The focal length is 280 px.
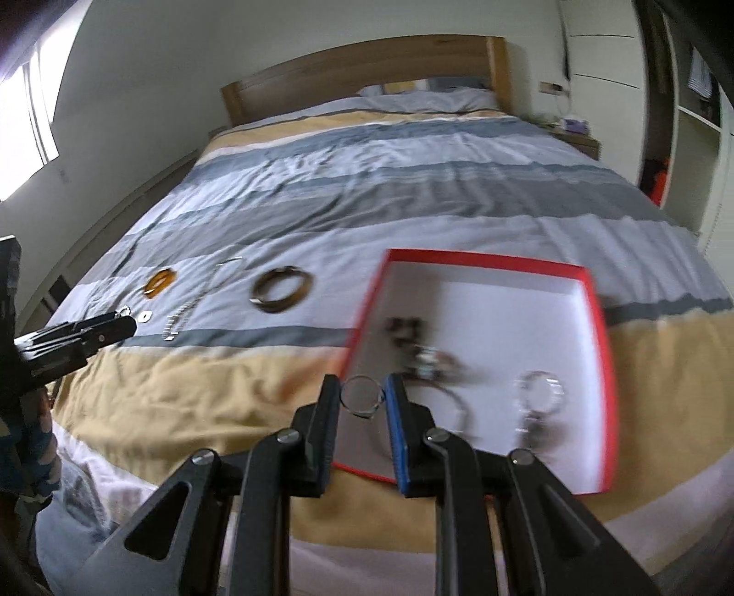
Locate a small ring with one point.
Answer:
(361, 399)

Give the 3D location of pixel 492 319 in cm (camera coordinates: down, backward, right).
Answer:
(1.1, -24.2, 12.0)

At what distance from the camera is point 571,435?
155 millimetres

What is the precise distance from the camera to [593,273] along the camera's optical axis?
24.1cm

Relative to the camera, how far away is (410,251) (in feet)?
0.894

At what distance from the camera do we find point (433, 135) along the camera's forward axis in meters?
0.755

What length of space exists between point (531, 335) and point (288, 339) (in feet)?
0.765

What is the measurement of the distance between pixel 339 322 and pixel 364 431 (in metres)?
0.114

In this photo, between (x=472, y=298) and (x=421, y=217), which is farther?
(x=421, y=217)

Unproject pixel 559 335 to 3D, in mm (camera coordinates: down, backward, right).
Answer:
(25, -211, 180)

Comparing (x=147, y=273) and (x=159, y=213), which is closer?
(x=147, y=273)

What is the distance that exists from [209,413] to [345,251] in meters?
0.253

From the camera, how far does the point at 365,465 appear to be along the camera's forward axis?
7.16 inches

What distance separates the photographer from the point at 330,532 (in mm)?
145

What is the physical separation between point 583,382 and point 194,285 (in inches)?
19.73

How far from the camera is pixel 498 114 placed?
0.983 metres

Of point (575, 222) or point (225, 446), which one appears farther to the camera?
point (575, 222)

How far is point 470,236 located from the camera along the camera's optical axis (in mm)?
326
